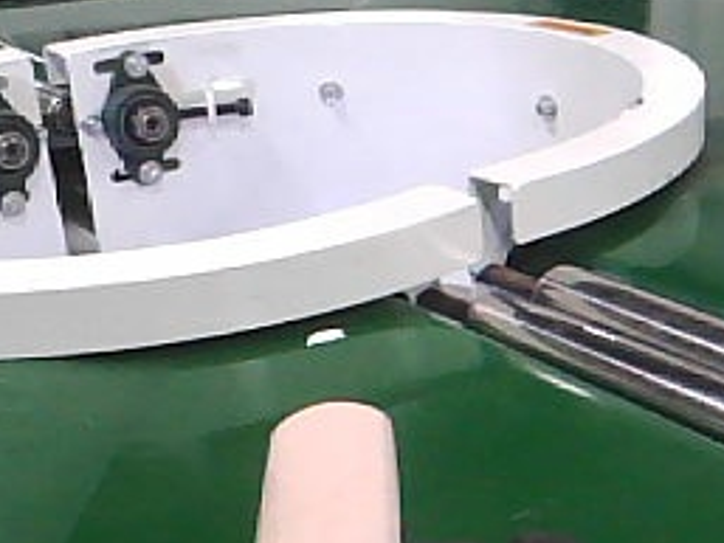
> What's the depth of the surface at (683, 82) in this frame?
84.3 cm, roughly.
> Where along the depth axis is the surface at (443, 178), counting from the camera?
Around 112.0 cm.
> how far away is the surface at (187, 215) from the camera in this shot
116.3 cm.
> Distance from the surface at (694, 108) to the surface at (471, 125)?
Roughly 32.9 cm.
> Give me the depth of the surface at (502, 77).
Close to 107.3 cm.
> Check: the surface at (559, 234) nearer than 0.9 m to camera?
Yes
